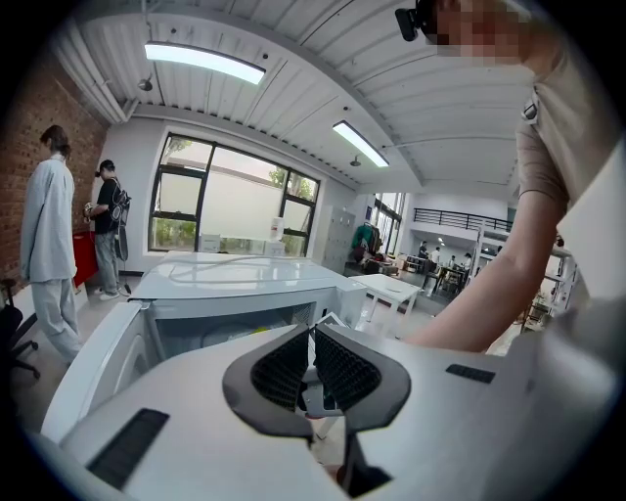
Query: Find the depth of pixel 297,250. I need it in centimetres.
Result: 403 cm
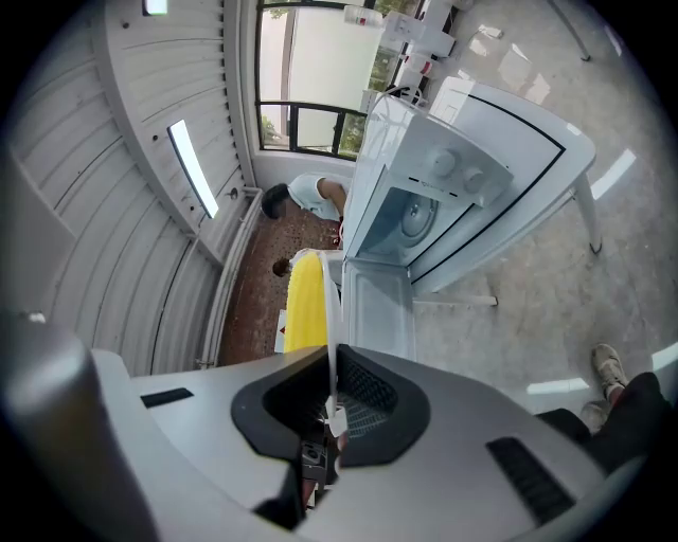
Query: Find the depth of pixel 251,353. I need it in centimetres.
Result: 219 cm
